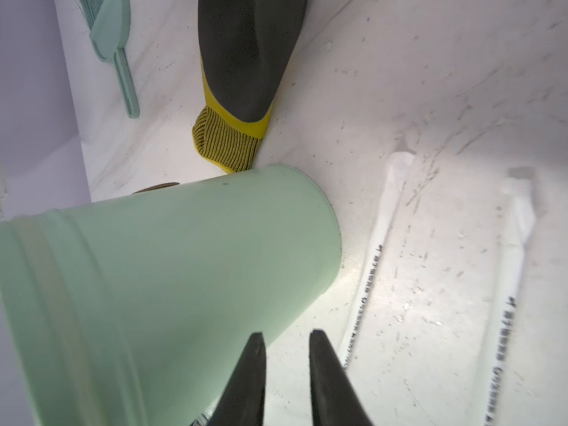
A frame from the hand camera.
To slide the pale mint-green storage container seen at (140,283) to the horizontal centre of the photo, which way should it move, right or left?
right
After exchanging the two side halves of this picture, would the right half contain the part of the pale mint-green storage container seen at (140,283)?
yes
